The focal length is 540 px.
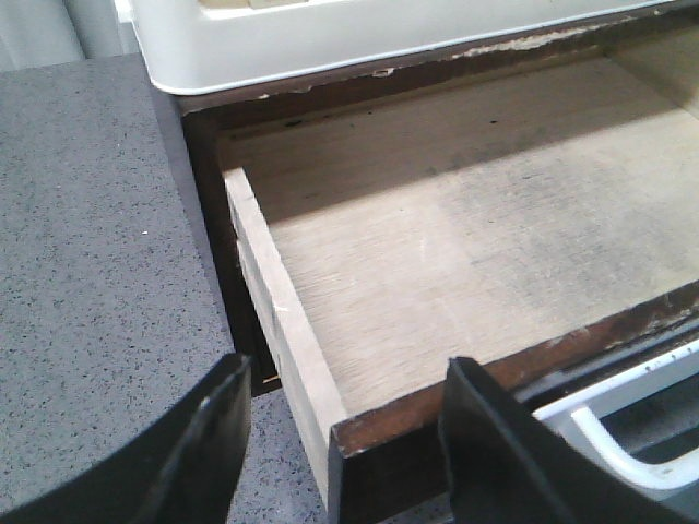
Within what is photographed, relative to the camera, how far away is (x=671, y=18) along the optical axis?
0.858ft

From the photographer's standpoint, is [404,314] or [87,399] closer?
[404,314]

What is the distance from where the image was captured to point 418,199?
11.45 inches

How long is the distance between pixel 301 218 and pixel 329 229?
0.016 m

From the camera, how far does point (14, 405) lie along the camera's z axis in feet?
1.120

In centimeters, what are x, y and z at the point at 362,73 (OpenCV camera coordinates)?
(0.5, -6.7, 21.7)

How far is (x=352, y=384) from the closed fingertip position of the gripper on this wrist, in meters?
0.109

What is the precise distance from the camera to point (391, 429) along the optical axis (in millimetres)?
136

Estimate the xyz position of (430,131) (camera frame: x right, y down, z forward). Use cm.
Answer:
(4.9, -6.6, 32.8)

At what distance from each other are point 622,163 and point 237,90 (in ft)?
0.770

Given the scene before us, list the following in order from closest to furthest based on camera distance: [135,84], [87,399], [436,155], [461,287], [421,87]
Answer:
1. [421,87]
2. [461,287]
3. [436,155]
4. [87,399]
5. [135,84]

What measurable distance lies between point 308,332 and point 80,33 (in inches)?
24.68

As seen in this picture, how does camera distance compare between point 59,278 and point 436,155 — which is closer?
point 436,155

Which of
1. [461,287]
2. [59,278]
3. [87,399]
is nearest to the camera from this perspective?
[461,287]

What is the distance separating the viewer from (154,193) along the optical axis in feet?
1.594

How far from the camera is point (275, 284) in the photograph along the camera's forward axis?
17.6cm

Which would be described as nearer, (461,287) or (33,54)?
(461,287)

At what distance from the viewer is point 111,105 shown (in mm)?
585

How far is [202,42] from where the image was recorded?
0.624 feet

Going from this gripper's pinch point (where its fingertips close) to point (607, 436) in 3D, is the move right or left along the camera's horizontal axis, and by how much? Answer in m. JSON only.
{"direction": "right", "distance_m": 0.079}

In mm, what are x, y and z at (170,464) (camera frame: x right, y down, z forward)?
(-23, 29, 71)

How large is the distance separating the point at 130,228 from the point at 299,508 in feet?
0.885

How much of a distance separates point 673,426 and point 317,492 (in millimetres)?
219

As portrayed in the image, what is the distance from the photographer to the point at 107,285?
16.16 inches

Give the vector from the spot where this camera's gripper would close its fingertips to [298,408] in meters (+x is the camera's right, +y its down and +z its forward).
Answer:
(-0.016, 0.021, 0.058)

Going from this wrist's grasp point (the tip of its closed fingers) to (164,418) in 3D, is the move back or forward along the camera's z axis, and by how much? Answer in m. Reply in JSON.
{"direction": "back", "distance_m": 0.033}

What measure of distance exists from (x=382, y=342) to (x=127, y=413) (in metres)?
0.197
